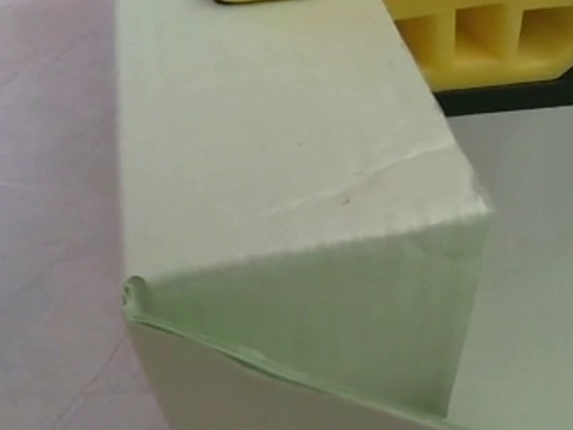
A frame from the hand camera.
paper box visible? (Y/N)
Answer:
Y.
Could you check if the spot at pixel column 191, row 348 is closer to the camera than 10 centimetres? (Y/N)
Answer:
Y.
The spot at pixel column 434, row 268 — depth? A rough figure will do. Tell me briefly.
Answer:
Looks like 7 centimetres.
